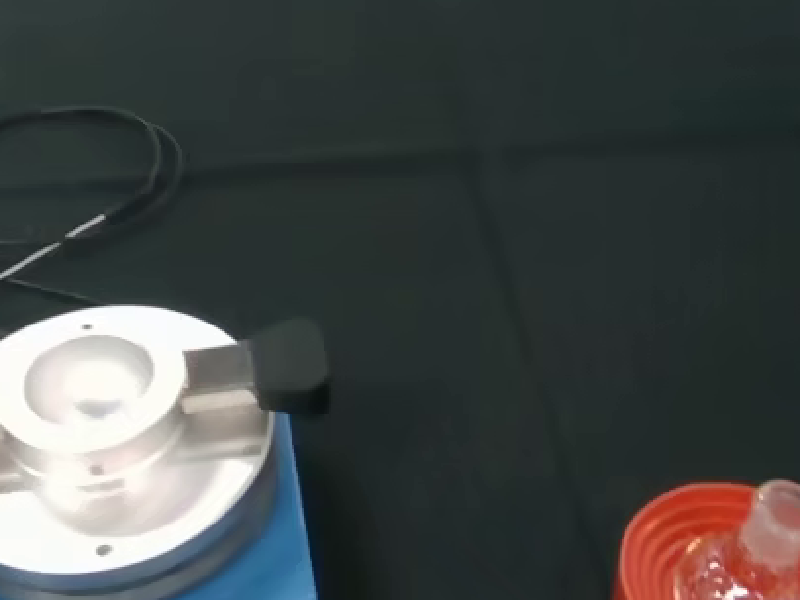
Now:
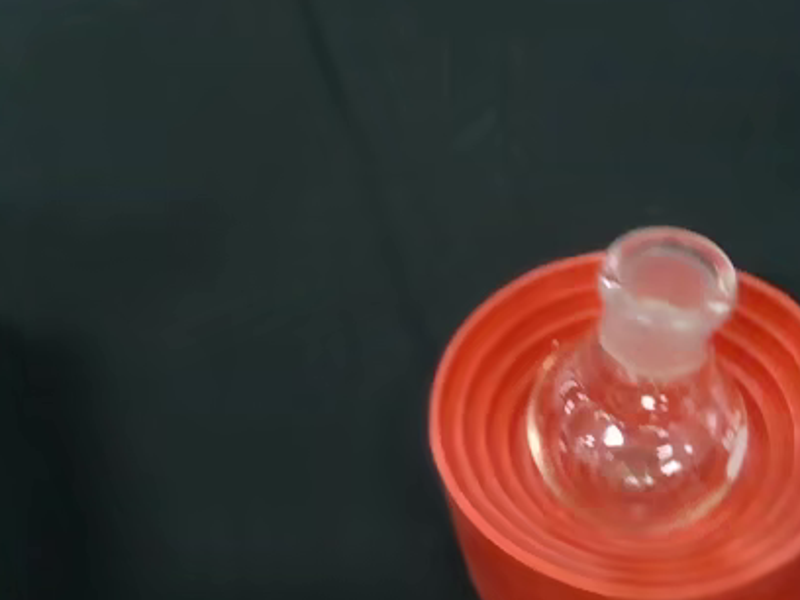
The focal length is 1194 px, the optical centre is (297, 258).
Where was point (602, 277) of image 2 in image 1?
[756, 501]
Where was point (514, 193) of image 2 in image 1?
[645, 425]
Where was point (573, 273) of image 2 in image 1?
[708, 492]
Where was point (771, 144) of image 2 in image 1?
out of view
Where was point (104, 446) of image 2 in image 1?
[363, 539]
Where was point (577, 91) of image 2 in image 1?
[689, 363]
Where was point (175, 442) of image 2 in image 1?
[412, 546]
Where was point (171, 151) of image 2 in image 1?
[402, 343]
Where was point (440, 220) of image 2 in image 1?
[593, 433]
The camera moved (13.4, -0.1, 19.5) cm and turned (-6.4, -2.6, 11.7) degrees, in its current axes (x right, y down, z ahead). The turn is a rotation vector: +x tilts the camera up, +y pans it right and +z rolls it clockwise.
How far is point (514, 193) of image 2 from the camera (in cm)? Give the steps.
Match in image 1: (645, 425)
Lens distortion: small
Without the rotation = (645, 425) rotated by (6.4, 2.6, -11.7) degrees = (715, 213)
Parallax in x = 715 − 514 = 201 px
Pixels from centre = 715 − 297 = 418 px
Depth = (focal length × move right − pixels from centre × move ahead) ÷ parallax = (1194 × 13.4 − 418 × 19.5) ÷ 201 = (15999.6 − 8151) ÷ 201 = 7848.6 ÷ 201 = 39.0 cm
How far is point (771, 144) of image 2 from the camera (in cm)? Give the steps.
Match in image 1: out of view, so can't triangulate
Depth by eye ≈ 38.7 cm
